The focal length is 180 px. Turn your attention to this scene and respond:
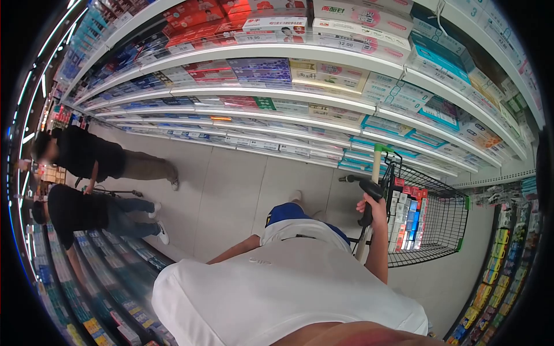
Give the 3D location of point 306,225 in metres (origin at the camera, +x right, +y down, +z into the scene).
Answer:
(0.088, 0.174, 0.544)

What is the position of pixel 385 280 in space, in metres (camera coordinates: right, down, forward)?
(0.319, 0.327, 0.385)

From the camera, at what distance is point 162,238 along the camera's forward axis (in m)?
1.58

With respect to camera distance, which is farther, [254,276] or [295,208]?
[295,208]

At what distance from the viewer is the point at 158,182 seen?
66.70 inches

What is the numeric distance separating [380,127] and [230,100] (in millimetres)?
669

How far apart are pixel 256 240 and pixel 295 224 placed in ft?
0.50

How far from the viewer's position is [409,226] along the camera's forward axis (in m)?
0.75

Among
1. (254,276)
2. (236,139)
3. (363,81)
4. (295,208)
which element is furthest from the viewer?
(236,139)

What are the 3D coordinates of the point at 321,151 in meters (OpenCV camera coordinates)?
(0.291, -0.134, 1.179)

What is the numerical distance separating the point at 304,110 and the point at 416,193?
753mm

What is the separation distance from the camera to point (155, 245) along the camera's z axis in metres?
1.54

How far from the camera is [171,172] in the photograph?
1.64 m

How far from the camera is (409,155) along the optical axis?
80.4 cm

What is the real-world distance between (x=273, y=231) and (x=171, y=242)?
166.0 cm

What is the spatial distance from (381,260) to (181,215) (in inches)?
72.11

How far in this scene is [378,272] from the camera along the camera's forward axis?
0.40 m

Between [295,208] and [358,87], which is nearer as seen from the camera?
[358,87]

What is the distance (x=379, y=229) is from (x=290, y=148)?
933mm

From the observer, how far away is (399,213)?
0.78 meters

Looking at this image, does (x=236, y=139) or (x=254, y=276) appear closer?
(x=254, y=276)

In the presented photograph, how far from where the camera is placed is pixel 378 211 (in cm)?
47.1

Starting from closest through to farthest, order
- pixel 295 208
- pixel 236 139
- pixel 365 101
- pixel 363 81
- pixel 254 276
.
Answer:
pixel 254 276 < pixel 363 81 < pixel 365 101 < pixel 295 208 < pixel 236 139
